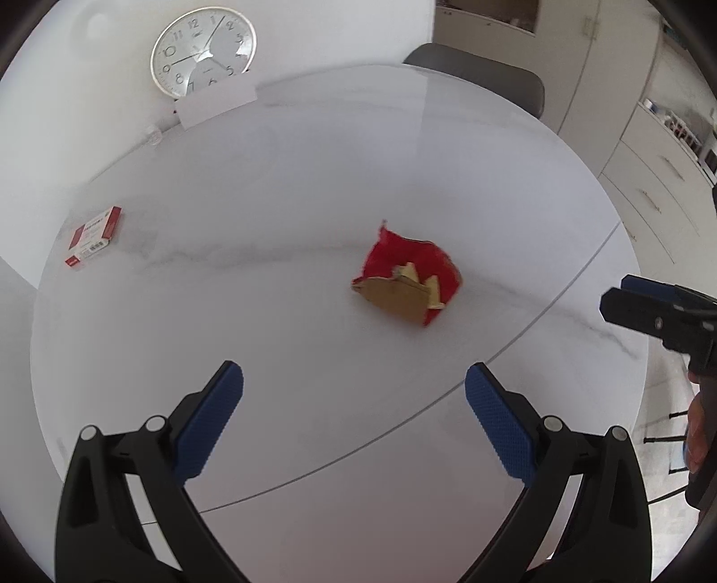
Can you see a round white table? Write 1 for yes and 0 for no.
1

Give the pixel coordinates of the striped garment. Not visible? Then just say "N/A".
N/A

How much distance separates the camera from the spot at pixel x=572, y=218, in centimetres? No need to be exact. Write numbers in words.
Thirty-three centimetres.

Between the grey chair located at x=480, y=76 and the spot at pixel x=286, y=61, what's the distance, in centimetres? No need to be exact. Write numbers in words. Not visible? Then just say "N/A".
Fifty-eight centimetres.

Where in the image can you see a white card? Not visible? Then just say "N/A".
x=218, y=106

